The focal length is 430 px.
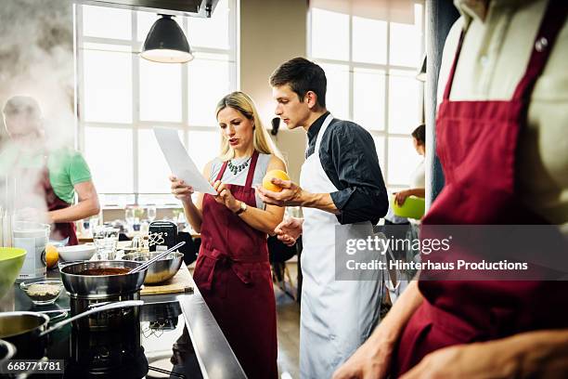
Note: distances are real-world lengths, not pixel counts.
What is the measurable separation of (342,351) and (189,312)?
31.5 inches

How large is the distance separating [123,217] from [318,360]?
5.37m

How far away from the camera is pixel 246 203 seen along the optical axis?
229 centimetres

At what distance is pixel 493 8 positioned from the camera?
0.74m

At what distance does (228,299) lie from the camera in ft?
6.89

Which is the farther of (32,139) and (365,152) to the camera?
(32,139)

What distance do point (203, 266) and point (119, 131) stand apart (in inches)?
223

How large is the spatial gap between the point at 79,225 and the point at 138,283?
4064mm

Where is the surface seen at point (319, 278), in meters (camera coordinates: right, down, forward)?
(0.16, 0.40, 1.96)

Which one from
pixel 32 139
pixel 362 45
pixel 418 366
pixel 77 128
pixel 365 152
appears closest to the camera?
pixel 418 366

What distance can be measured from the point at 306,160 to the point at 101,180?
19.1ft

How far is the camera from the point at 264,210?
7.41ft

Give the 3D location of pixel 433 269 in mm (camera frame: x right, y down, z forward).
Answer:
(278, 149, 807)

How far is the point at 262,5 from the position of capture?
7.06 m

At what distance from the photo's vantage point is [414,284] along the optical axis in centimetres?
95

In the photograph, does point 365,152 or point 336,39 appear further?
point 336,39

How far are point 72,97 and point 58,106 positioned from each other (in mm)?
4369

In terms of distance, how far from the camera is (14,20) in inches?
92.0

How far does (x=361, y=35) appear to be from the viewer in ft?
26.6

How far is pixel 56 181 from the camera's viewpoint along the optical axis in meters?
2.67

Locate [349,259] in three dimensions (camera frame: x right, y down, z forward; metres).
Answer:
(0.29, 0.31, 1.93)

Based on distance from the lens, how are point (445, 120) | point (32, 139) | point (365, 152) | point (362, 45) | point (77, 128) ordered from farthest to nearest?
point (362, 45) > point (77, 128) > point (32, 139) > point (365, 152) > point (445, 120)

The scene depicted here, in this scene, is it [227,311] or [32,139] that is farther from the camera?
[32,139]
